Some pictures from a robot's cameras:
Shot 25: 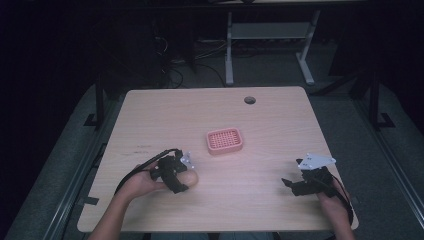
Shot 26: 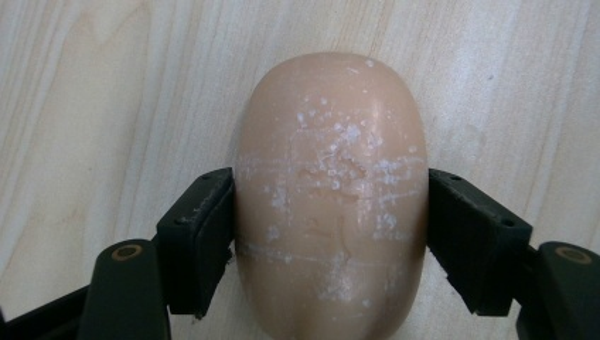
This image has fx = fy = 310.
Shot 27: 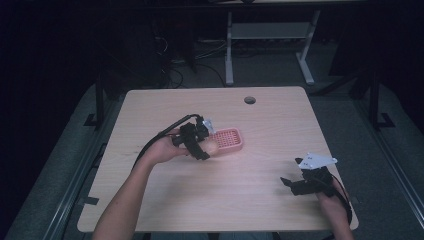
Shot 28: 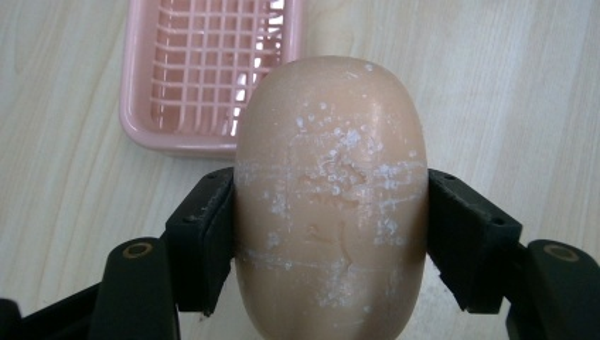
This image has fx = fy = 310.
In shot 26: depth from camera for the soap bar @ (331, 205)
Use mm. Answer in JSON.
{"estimate_mm": 72}
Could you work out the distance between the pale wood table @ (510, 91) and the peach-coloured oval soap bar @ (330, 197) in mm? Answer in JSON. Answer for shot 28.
{"estimate_mm": 156}
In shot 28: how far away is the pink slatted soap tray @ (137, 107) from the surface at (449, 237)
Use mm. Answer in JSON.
{"estimate_mm": 145}
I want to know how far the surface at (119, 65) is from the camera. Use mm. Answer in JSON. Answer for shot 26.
{"estimate_mm": 113}
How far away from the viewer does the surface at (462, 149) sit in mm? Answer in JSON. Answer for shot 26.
{"estimate_mm": 107}
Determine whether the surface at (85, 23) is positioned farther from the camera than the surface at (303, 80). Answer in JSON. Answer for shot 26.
{"estimate": true}
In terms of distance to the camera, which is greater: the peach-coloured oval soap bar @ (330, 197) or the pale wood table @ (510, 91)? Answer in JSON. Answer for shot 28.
{"estimate": "pale wood table"}
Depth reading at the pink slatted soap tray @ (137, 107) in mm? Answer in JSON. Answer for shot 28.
{"estimate_mm": 148}
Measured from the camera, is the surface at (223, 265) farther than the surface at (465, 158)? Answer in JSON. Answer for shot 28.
{"estimate": false}
